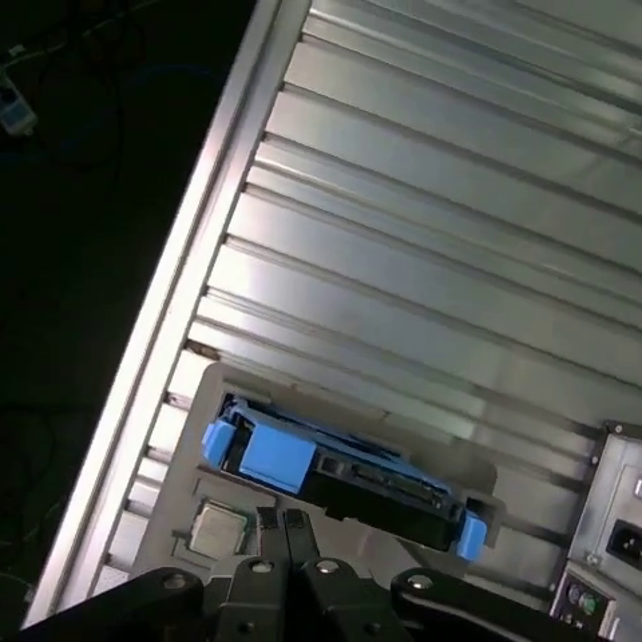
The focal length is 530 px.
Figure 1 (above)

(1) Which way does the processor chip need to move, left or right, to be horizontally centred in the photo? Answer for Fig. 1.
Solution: right
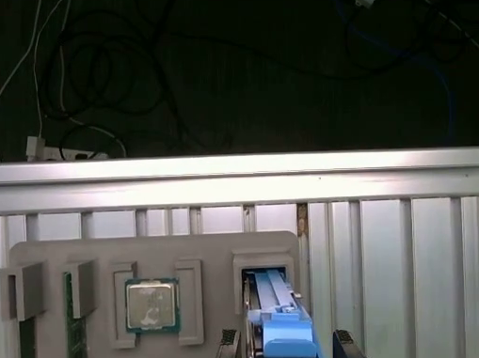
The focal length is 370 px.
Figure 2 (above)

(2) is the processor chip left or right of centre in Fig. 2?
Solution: left
